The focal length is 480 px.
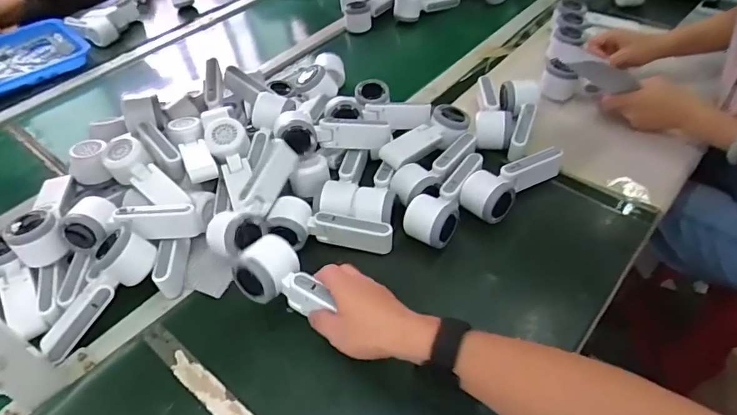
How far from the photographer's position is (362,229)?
0.621 m

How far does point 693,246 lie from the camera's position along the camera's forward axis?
760 millimetres

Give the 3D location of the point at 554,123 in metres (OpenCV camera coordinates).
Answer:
(0.320, -0.144, 0.828)

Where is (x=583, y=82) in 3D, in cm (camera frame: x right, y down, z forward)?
(35.2, -20.5, 78.9)

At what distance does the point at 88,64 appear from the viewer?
3.602ft

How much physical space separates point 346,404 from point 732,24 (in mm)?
747

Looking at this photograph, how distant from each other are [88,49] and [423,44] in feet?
2.565

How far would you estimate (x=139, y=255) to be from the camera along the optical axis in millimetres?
593

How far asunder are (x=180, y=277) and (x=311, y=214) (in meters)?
0.184

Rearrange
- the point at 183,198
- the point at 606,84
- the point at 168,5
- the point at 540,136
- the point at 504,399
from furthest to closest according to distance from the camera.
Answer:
1. the point at 168,5
2. the point at 540,136
3. the point at 606,84
4. the point at 183,198
5. the point at 504,399

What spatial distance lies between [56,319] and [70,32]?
2.967 feet

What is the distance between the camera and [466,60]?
3.052 ft

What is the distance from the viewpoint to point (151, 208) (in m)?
0.613

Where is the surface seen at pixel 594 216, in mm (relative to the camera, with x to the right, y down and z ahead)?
(289, 12, 619)

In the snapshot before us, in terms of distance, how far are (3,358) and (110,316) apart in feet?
0.416

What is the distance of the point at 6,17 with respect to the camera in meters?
1.427

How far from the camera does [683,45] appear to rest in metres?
0.754

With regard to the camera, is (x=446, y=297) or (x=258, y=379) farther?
(x=446, y=297)

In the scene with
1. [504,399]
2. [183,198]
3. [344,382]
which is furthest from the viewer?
[183,198]

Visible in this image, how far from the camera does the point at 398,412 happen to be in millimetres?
468

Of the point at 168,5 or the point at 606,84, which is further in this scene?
the point at 168,5

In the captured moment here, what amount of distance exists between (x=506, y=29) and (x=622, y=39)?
0.918 ft

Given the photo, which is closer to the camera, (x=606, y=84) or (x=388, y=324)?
(x=388, y=324)
